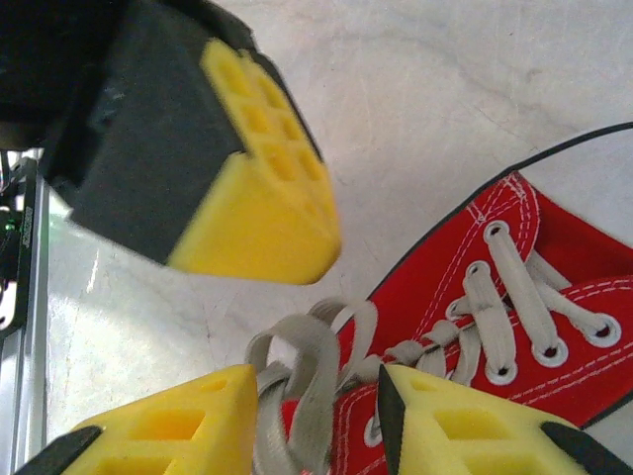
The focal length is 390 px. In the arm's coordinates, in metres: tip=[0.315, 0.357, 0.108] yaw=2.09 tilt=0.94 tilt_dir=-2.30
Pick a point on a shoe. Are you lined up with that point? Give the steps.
Shoe: at (508, 304)
Where the gripper would land if lowered vertically: (357, 390)
Offset right in the image ≈ 0.048 m
Offset up in the image ≈ 0.027 m
Image right, in the arm's axes = (cos(yaw), sin(yaw)) = (cos(2.09), sin(2.09)) = (-0.496, 0.868)
Image up, in the arm's axes = (-sin(yaw), cos(yaw)) = (-0.868, -0.496)
Move = offset right * image right + offset up * image up = 0.048 * (-0.496, 0.868) + 0.027 * (-0.868, -0.496) = (-0.047, 0.028) m
New position = tip + move = (0.315, 0.357) + (-0.047, 0.028) = (0.268, 0.385) m
Length of the move = sqrt((-0.047)^2 + 0.028^2) = 0.055 m
Lined up (within 0.02 m)? 0.055 >= 0.02, so no
